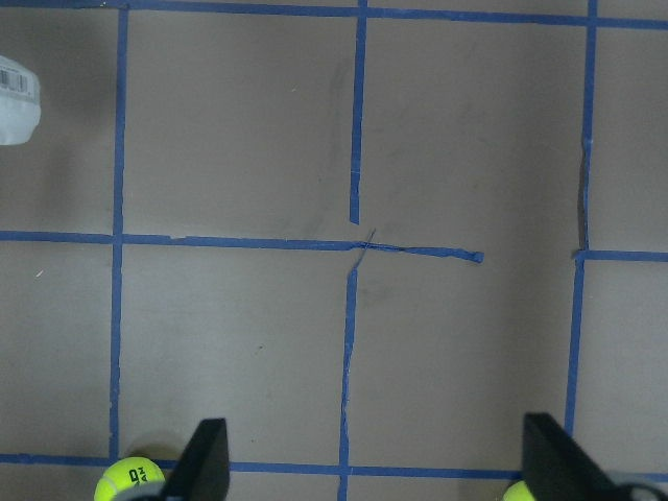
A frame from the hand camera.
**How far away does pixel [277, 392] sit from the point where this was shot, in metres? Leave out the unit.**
0.508

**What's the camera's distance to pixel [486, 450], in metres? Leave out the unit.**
0.511

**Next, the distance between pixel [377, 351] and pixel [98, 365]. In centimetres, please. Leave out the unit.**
29.1

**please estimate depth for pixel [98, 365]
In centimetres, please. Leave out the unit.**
50.5

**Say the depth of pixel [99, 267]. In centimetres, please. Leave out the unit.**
50.1

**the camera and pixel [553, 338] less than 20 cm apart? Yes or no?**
No.

